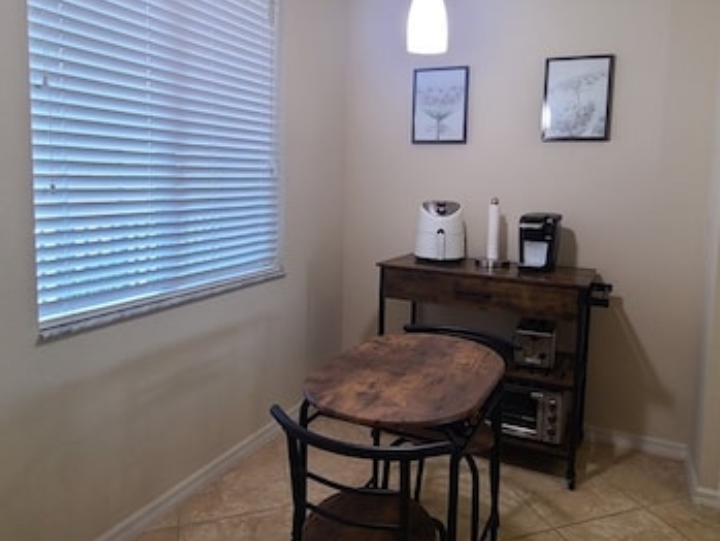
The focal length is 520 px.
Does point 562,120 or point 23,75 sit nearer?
point 23,75

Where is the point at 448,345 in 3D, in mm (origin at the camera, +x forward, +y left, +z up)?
(1877, -321, -255)

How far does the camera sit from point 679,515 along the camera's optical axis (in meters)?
2.29

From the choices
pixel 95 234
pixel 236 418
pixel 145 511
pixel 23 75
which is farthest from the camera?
pixel 236 418

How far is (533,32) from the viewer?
2.69m

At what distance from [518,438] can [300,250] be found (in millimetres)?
1493

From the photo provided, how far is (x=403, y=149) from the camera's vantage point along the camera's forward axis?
3.12 meters

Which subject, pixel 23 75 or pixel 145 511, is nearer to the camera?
pixel 23 75

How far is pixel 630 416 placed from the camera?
111 inches

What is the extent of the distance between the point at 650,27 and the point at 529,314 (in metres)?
1.56

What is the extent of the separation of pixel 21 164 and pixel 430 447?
56.3 inches

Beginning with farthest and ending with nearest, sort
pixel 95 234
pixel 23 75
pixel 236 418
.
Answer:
pixel 236 418 > pixel 95 234 > pixel 23 75

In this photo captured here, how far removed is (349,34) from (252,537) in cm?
273

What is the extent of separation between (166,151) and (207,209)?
0.34m

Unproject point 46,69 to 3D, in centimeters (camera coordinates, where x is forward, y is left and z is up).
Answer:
(162, 98, 64)

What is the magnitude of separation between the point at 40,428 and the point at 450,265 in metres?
1.89

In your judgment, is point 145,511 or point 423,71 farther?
point 423,71

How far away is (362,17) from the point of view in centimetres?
308

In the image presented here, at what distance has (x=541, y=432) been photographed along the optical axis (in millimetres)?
2510

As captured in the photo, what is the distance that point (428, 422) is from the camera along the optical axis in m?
1.33

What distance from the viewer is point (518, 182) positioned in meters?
2.86

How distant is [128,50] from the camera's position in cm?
187

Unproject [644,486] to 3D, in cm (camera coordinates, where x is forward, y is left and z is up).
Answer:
(250, -134, -99)
